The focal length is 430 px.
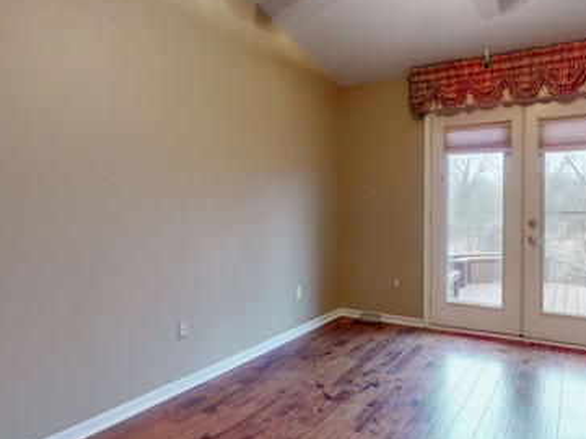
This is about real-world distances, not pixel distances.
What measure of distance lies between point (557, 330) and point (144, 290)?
329 cm

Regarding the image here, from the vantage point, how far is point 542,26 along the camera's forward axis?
3.15 metres

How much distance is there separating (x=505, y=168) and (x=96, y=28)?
3.20 m

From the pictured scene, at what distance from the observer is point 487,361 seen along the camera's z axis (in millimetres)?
3107

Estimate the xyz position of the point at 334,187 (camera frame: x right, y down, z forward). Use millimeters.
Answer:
(468, -328, 4522)

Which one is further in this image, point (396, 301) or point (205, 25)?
point (396, 301)

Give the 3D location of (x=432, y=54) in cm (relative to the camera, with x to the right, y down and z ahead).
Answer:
(128, -148, 379)

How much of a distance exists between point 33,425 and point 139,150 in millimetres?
1531

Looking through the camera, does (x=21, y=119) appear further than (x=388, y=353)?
No

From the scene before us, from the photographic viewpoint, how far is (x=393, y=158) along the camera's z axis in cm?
430

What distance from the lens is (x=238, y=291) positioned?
3.35 m

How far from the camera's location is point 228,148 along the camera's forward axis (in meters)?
3.29

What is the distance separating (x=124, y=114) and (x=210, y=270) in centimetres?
115

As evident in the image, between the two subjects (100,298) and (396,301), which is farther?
(396,301)

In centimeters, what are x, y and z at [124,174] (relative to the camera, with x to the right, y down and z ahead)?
(-94, -25, 262)

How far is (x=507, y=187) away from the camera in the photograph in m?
3.62

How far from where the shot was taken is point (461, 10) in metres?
3.20

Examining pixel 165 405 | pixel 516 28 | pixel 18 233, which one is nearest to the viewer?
pixel 18 233

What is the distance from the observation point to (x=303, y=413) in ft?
8.08

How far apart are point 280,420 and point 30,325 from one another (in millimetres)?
1354

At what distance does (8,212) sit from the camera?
7.04ft

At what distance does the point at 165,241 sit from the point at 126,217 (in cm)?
30

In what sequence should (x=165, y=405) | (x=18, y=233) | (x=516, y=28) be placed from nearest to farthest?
1. (x=18, y=233)
2. (x=165, y=405)
3. (x=516, y=28)
